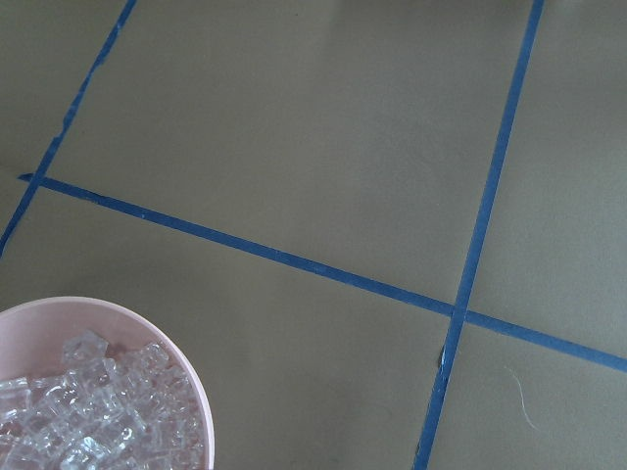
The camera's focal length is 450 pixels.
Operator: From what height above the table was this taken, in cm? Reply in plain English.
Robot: The camera is at 38.4 centimeters.
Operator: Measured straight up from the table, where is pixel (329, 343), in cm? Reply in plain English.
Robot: It's 0.0 centimeters up.
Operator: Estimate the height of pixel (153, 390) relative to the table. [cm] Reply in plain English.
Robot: It's 4.2 centimeters up.
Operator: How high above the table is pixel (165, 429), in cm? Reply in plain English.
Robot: It's 4.5 centimeters up.
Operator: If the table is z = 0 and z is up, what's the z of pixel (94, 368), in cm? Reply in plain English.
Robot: Its height is 4.4 centimeters.
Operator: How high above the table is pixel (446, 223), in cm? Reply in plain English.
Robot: It's 0.0 centimeters up.
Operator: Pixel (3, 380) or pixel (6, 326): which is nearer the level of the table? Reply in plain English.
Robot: Pixel (3, 380) is lower.
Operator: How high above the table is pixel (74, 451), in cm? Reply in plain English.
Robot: It's 6.0 centimeters up.
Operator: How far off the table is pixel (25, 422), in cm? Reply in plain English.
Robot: It's 5.1 centimeters up.
